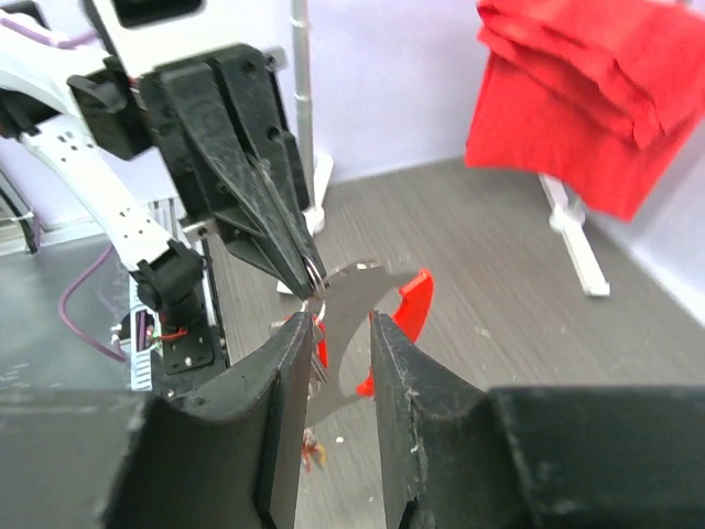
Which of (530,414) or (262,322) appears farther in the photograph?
(262,322)

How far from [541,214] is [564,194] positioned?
59mm

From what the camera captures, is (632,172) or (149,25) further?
(632,172)

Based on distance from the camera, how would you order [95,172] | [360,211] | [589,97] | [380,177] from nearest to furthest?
[95,172], [589,97], [360,211], [380,177]

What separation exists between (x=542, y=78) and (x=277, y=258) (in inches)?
22.92

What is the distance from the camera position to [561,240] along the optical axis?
2.577 ft

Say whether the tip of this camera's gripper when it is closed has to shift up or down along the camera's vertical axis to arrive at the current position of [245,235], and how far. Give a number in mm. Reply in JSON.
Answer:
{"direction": "up", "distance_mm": 37}

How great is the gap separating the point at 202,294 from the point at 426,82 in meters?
0.604

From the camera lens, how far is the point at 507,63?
24.93 inches

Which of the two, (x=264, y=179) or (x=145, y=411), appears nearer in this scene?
(x=145, y=411)

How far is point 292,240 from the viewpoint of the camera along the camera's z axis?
20.6 centimetres

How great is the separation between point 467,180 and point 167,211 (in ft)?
2.020

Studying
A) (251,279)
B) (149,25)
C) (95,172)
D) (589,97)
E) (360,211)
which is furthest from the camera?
(360,211)

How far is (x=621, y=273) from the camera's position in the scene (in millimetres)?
730

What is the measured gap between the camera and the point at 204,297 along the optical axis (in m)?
0.691

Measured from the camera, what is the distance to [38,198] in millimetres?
780

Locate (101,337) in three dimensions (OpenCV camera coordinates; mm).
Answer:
(-376, 105, 660)

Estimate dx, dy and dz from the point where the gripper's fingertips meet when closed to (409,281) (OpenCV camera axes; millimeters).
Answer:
(35, -12, 77)

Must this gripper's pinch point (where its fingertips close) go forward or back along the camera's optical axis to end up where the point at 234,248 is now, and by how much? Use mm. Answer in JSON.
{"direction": "forward", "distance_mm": 101}

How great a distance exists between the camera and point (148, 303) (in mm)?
591

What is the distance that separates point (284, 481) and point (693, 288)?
82.3cm

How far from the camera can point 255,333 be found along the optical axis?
2.174 ft

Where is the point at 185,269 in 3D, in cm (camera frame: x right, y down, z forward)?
(-21.7, 0.0, 58.1)

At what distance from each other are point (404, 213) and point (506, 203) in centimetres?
20.6

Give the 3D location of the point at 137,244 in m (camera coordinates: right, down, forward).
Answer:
(-0.265, -0.032, 0.544)

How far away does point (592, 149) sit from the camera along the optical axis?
0.645 meters

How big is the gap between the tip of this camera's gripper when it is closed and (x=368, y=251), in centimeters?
62.8
